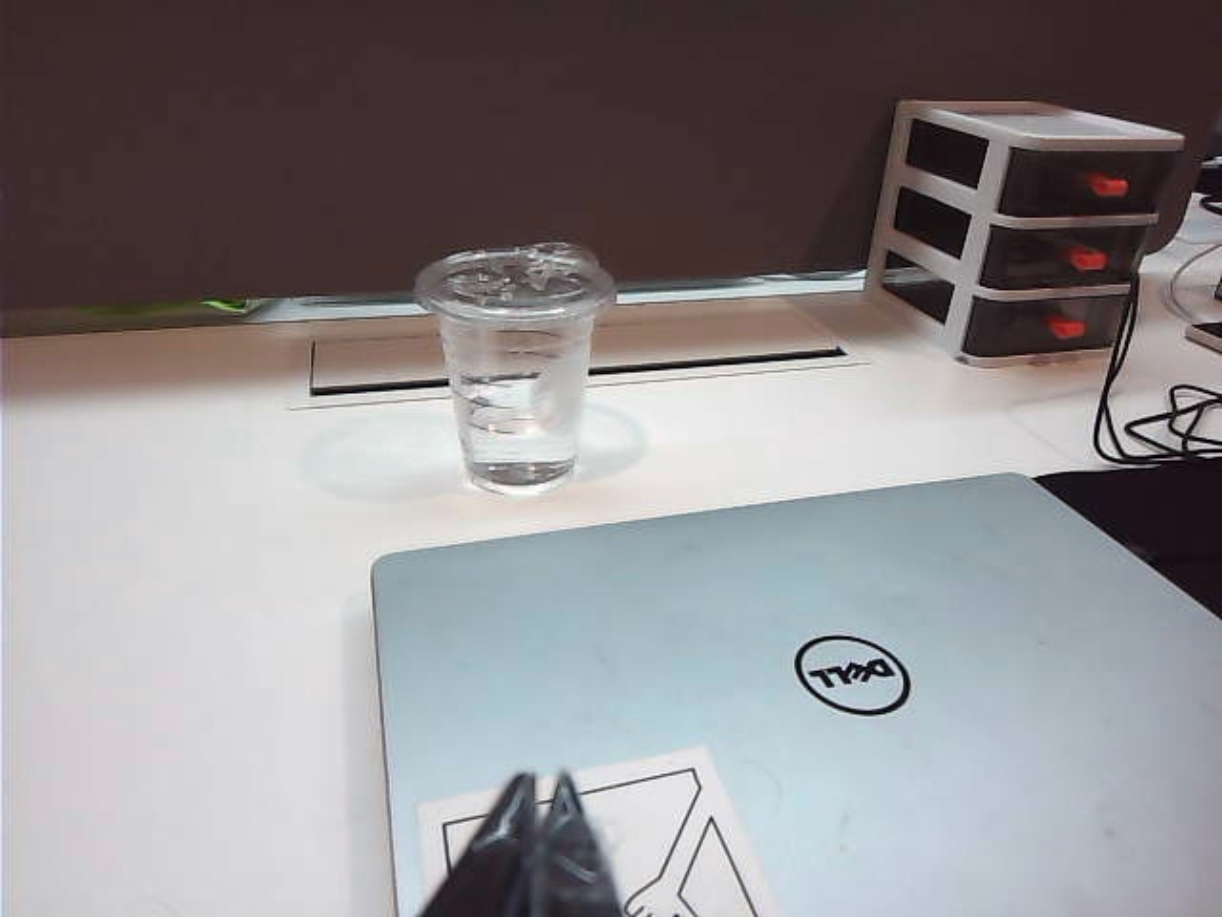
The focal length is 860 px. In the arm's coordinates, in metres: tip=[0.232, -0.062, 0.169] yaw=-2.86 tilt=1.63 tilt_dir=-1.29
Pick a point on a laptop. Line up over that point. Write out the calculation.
Laptop: at (948, 698)
Going straight down, the gripper lands: below the image
Offset right in the image ~ 0.121 m
Offset up in the image ~ 0.170 m
Image right, in the arm's axes = (cos(yaw), sin(yaw)) = (cos(-2.86), sin(-2.86)) = (-0.961, -0.278)
Image up, in the arm's axes = (-sin(yaw), cos(yaw)) = (0.278, -0.961)
Move = offset right * image right + offset up * image up = 0.121 * (-0.961, -0.278) + 0.170 * (0.278, -0.961) = (-0.069, -0.197) m
Target = tip + move = (0.232, -0.062) + (-0.069, -0.197) = (0.163, -0.259) m
Distance to move = sqrt((-0.069)**2 + (-0.197)**2) = 0.209 m
Already lined up (within 0.02 m)? 0.209 >= 0.02, so no
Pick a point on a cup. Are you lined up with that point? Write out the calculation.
Cup: at (516, 310)
Going straight down, the gripper lands: below the image
Offset right in the image ~ -0.044 m
Offset up in the image ~ 0.308 m
Image right, in the arm's axes = (cos(yaw), sin(yaw)) = (cos(-2.86), sin(-2.86)) = (-0.961, -0.278)
Image up, in the arm's axes = (-sin(yaw), cos(yaw)) = (0.278, -0.961)
Move = offset right * image right + offset up * image up = -0.044 * (-0.961, -0.278) + 0.308 * (0.278, -0.961) = (0.128, -0.284) m
Target = tip + move = (0.232, -0.062) + (0.128, -0.284) = (0.360, -0.346) m
Distance to move = sqrt(0.128**2 + (-0.284)**2) = 0.312 m
Lined up (within 0.02 m)? 0.312 >= 0.02, so no
